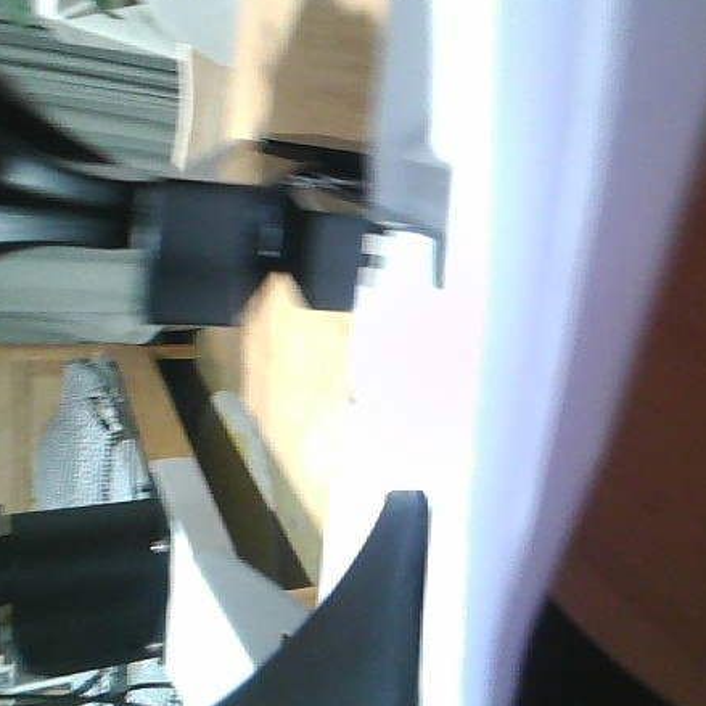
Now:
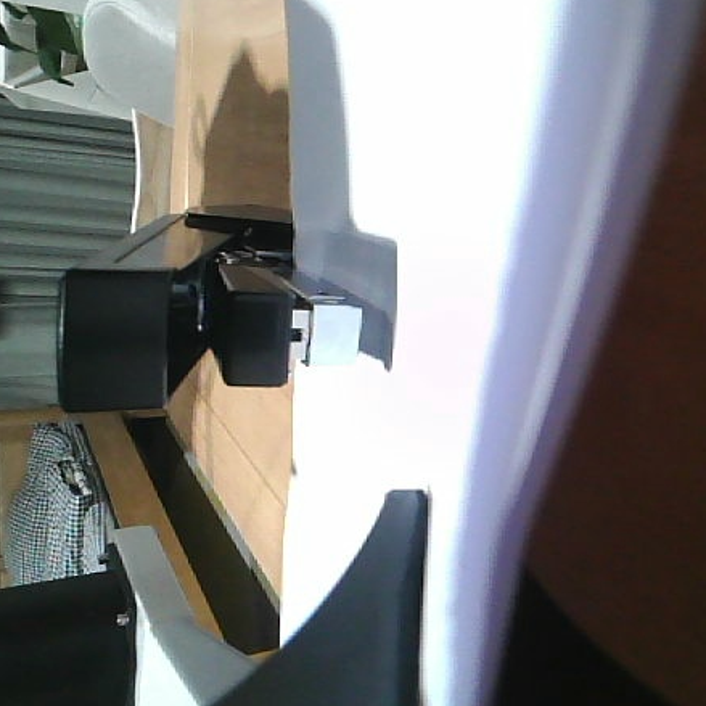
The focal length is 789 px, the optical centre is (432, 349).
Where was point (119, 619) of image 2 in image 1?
[154, 547]
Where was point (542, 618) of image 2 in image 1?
on the gripper
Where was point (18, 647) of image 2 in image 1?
[60, 567]
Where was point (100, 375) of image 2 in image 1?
[187, 286]
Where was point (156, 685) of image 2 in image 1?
[191, 613]
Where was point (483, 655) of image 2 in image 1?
on the gripper
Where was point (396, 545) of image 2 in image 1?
on the gripper
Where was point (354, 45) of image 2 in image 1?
out of view
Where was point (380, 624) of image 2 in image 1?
on the gripper
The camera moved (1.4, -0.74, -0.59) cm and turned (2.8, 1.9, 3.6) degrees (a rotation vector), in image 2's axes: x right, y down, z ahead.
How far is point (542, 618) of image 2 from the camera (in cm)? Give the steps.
Match in image 1: it moves with the camera, so can't triangulate
Estimated depth ~ 8.1 cm
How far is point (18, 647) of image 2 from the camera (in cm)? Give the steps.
Match in image 1: (60, 567)
Lens distortion: small
Corrected for the turn = (60, 567) rotated by (-2.8, -1.9, -3.6) degrees = (38, 638)
Shift in x = 38 - 18 = 20 px
Pixels from centre = 38 - 432 = -394 px
Depth = (focal length * move right - pixels from centre * move ahead) / shift = (789 * 1.4 - (-394) * (-0.59)) / 20 = (1104.6 - 232.46) / 20 = 872.14 / 20 = 43.6 cm
